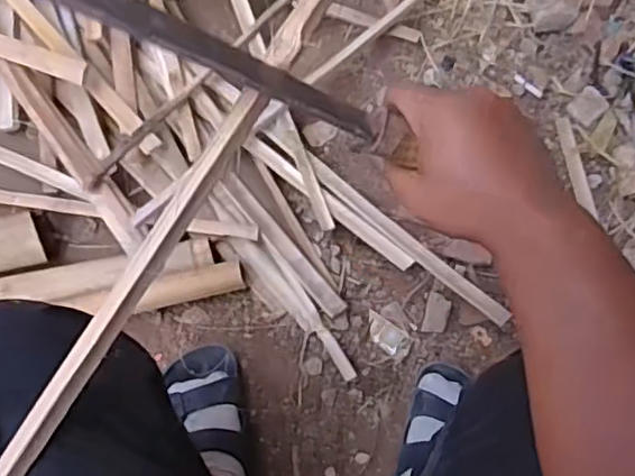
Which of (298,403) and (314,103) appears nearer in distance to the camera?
(314,103)

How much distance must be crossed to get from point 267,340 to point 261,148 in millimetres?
266

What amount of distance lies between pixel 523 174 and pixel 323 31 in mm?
771

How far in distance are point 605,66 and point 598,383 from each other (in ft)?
2.602

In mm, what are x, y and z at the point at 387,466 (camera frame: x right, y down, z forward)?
(91, 294, 792)

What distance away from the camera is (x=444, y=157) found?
39.4cm

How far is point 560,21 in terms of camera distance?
1026 millimetres

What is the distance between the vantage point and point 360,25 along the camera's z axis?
1059 mm

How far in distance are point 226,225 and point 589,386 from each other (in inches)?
25.13

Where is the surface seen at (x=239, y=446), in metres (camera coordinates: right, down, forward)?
(-0.099, 0.274, 0.823)

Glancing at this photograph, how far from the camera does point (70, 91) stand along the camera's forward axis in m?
1.005

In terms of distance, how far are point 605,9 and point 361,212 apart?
50.2 cm

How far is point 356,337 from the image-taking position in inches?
33.47

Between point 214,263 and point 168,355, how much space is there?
0.142 metres

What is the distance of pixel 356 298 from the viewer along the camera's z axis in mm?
876

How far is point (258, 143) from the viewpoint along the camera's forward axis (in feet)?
3.080

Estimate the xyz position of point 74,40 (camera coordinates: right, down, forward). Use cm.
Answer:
(-34.8, -27.5, 104.6)

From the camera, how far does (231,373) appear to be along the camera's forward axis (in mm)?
825

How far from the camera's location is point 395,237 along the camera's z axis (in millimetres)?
870
